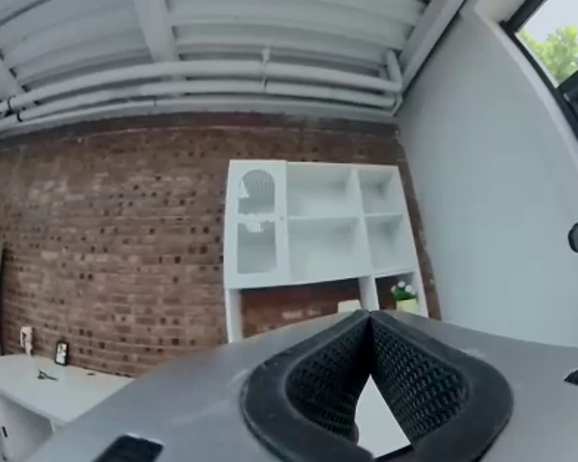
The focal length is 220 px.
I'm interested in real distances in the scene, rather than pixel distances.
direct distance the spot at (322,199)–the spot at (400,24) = 4.8 ft.
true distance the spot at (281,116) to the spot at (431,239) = 5.0 ft.
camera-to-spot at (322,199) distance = 4.7 ft.
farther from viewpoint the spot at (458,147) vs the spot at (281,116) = The spot at (281,116).
